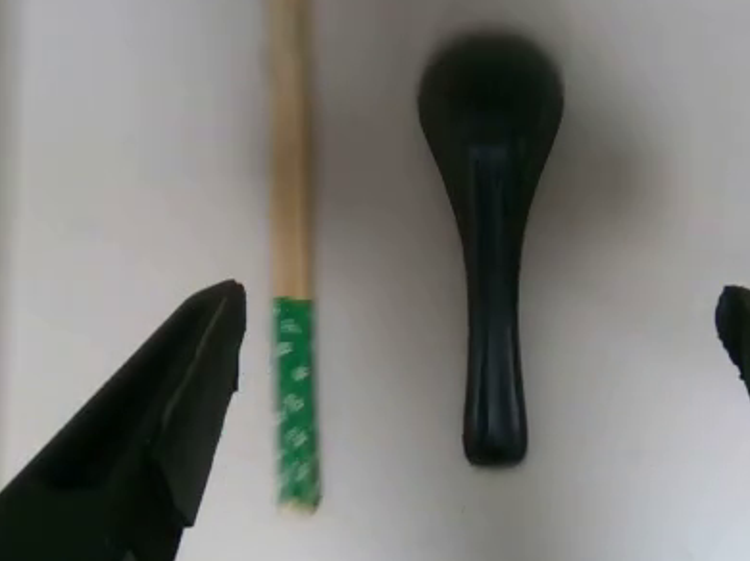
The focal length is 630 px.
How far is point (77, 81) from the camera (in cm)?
22.6
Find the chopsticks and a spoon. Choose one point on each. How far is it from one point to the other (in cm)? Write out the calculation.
Chopsticks: at (289, 262), depth ≈ 23.1 cm
Spoon: at (487, 262), depth ≈ 21.3 cm
Offset in the image plane ≈ 7.1 cm
Depth offset = 23.1 − 21.3 = 1.8 cm
Total distance = √(offset in the image plane² + depth offset²) = √(7.1² + 1.8²) = 7.3 cm
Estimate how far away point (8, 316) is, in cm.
22.8
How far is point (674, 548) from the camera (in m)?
0.22
